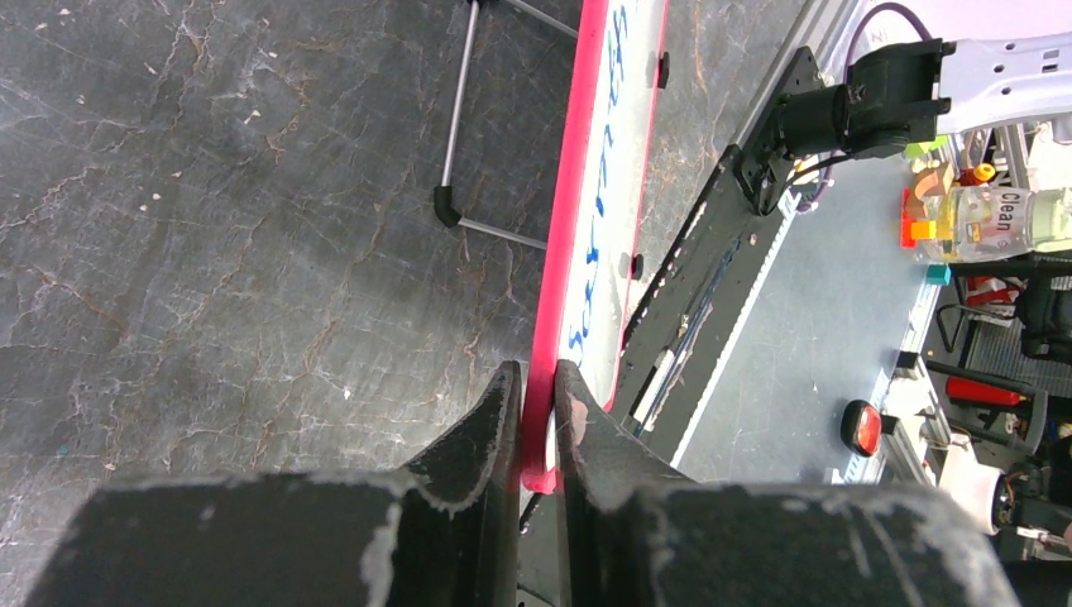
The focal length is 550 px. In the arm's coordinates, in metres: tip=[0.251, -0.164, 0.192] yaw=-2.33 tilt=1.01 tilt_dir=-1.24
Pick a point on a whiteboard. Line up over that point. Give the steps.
Whiteboard: at (565, 240)
Going straight down, the gripper lands at: (337, 331)
Error right in the picture ≈ -0.003 m
Error up in the picture ≈ 0.034 m
Picture right, in the arm's axes = (cos(yaw), sin(yaw)) = (cos(-2.33), sin(-2.33)) = (-0.688, -0.725)
Picture up, in the arm's axes = (-sin(yaw), cos(yaw)) = (0.725, -0.688)
Move = error right × picture right + error up × picture up = -0.003 × (-0.688, -0.725) + 0.034 × (0.725, -0.688) = (0.027, -0.021) m
Goal = tip + move = (0.251, -0.164) + (0.027, -0.021) = (0.278, -0.185) m
Length of the move = √(0.027² + (-0.021)²) = 0.034 m
Lined up before the move (within 0.02 m)? 0.034 ≥ 0.02, so no
